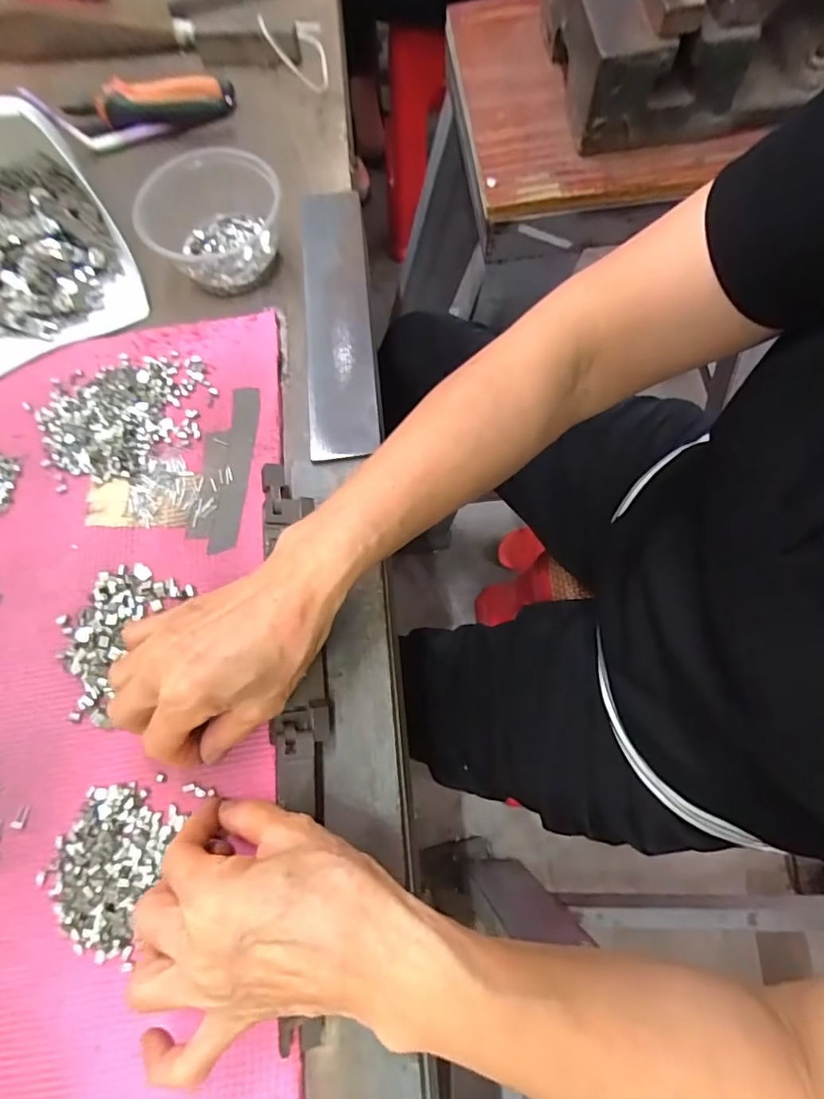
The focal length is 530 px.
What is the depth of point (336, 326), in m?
0.408
